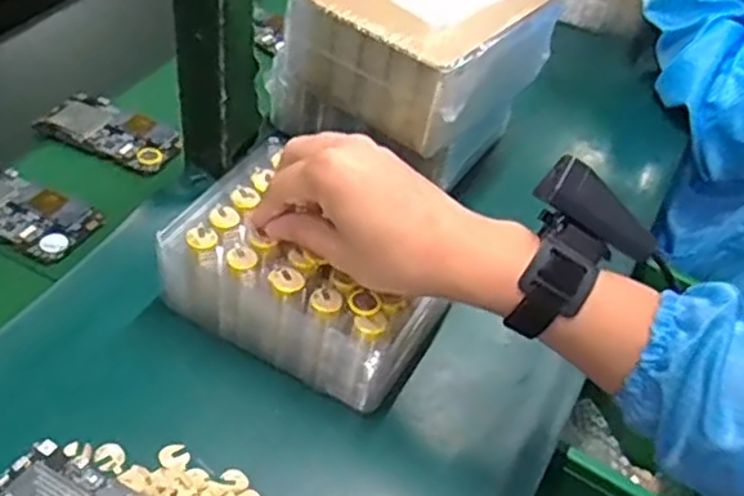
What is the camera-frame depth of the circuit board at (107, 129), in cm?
67.1
